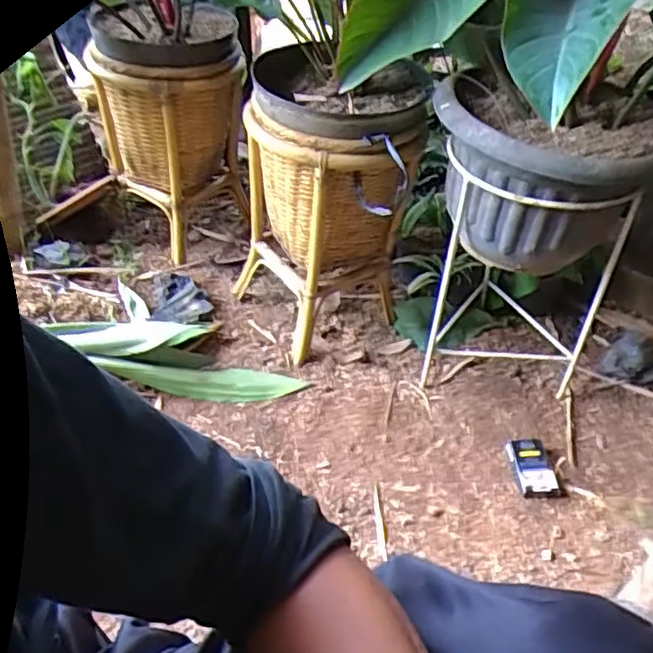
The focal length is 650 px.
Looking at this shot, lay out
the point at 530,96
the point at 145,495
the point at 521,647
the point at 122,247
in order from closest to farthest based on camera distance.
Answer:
the point at 145,495
the point at 521,647
the point at 530,96
the point at 122,247

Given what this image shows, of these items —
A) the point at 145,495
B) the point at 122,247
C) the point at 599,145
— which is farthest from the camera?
the point at 122,247

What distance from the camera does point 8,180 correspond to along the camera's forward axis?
1275 millimetres

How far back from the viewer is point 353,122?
897 millimetres

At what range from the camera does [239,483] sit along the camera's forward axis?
32.3 centimetres

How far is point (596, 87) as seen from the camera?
869 millimetres

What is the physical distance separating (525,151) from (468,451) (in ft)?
1.62

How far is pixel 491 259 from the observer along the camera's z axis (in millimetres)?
946

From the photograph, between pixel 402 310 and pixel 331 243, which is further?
pixel 402 310

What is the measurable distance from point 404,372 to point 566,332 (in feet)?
1.30

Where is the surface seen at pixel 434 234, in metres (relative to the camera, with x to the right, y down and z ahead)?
(0.229, -0.193, 1.367)

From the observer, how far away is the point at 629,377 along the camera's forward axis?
1181mm

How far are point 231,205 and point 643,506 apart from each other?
1039mm

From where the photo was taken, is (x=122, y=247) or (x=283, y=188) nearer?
(x=283, y=188)

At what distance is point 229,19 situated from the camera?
3.812 feet

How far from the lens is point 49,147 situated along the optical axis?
1.40m

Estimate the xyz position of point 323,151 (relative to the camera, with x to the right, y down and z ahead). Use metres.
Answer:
(-0.004, -0.248, 0.922)

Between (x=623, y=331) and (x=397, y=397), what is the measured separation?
0.49 metres

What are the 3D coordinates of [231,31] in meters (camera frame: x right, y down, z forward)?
(-0.175, -0.544, 1.193)

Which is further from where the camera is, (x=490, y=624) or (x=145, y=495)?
(x=490, y=624)

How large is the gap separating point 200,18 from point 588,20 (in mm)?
827

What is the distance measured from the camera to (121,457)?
0.891ft

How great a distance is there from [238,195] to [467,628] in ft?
3.99
